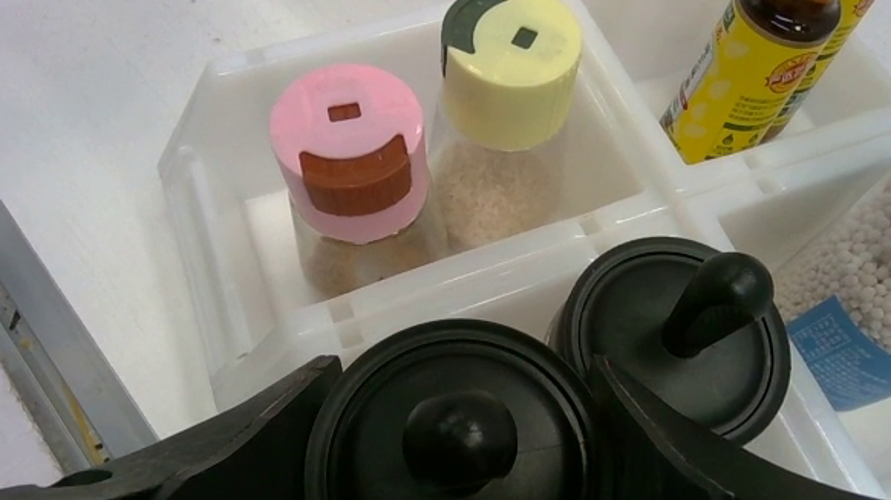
Input: Should the end effector go left or right so it's aligned with the jar at (345, 127)?
A) left
B) right
Output: A)
Input: How far do I shift left or right to line up with the yellow-capped bottle at (512, 38) (centimetres)?
Output: 1.3 centimetres to the right
Input: For this image, determine the depth of the yellow-capped bottle at (512, 38).
A) 35.4 centimetres
B) 19.6 centimetres
Output: B)
Input: Moving forward 3 centimetres along where it's aimed, does the hand stay short of the jar at (345, 127)?
A) No
B) Yes
Output: B)
